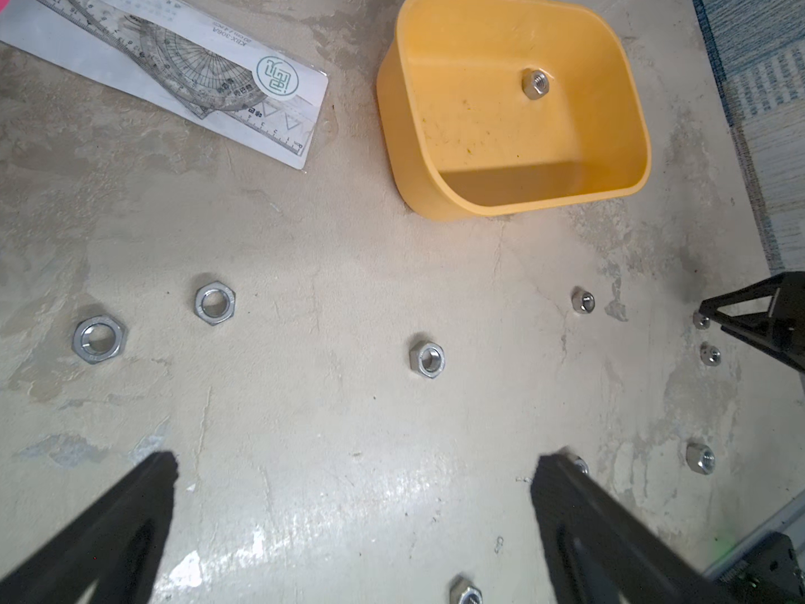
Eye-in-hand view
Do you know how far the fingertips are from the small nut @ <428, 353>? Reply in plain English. That's about 20.3 cm.
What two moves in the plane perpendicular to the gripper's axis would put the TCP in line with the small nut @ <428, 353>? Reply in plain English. It's 5.1 cm right and 10.4 cm down.
